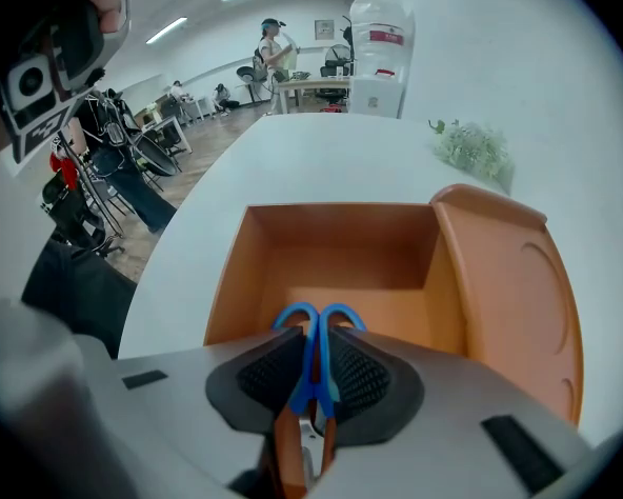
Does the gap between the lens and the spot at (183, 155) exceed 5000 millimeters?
No.
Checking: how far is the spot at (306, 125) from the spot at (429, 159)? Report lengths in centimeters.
My estimate is 26.8 centimeters.
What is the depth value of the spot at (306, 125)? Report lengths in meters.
It's about 0.308 meters away.
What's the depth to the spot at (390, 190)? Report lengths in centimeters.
That's 18.2 centimeters.
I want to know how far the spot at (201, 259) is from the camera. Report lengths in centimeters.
Maybe 14.8 centimeters.
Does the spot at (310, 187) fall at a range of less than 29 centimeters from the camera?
Yes.
